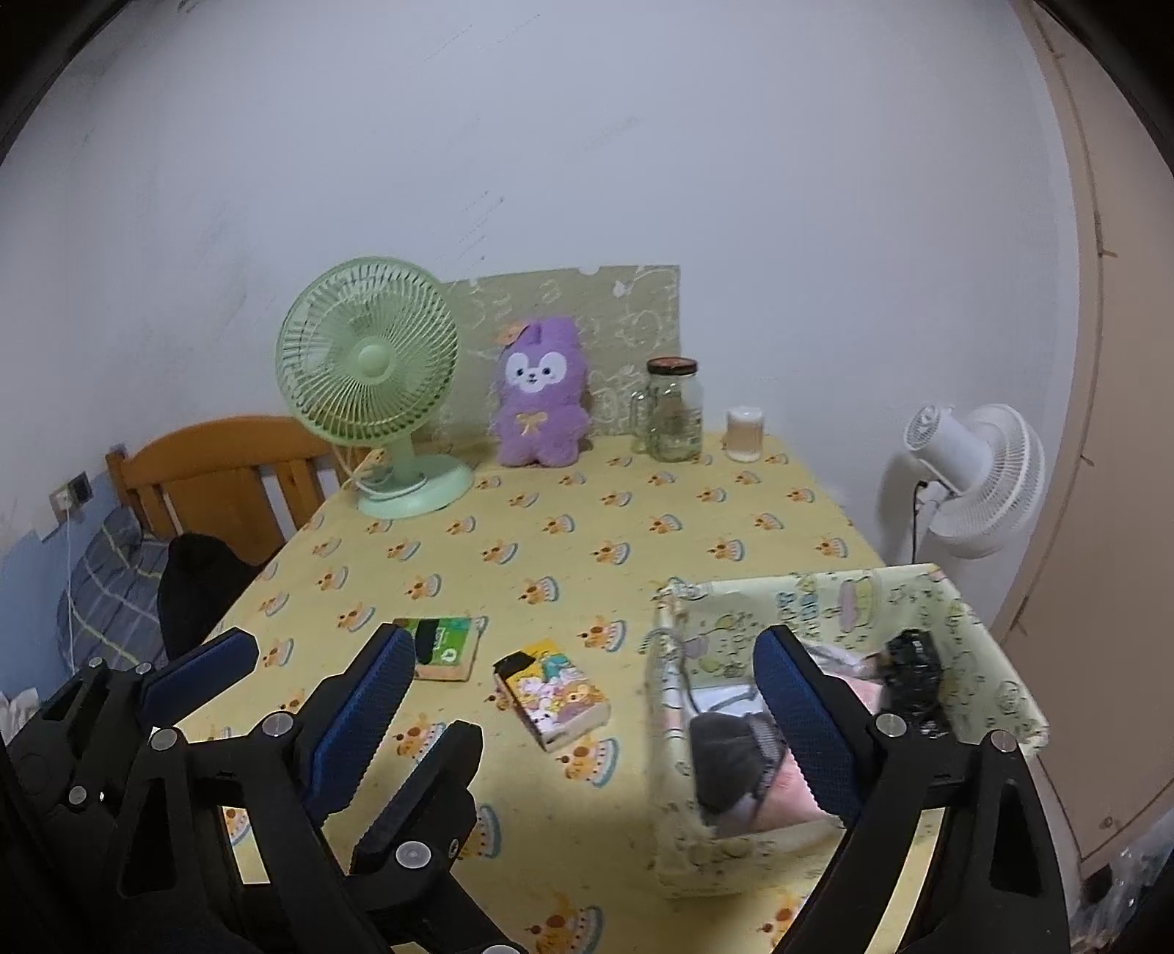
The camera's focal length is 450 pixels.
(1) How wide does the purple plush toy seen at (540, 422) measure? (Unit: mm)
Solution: 124 millimeters
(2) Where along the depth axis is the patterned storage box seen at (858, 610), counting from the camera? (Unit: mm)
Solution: 246 millimeters
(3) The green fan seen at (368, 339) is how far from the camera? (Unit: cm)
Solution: 41.3 centimeters
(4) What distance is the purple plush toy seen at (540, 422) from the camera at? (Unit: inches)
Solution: 24.8 inches
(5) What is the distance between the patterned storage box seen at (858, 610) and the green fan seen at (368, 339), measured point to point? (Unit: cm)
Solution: 49.6 centimeters
